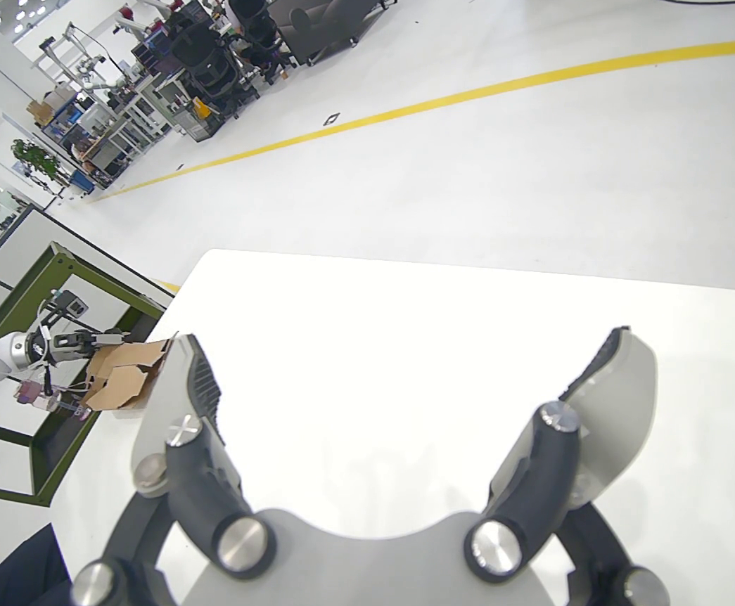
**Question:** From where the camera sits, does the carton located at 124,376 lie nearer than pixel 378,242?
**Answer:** yep

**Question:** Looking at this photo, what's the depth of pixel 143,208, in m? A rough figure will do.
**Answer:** 3.63 m

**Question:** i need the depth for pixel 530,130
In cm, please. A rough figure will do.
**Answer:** 136 cm

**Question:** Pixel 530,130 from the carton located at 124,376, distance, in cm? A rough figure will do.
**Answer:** 161 cm

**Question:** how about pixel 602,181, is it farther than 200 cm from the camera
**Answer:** nope

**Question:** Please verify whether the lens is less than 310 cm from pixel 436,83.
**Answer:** yep

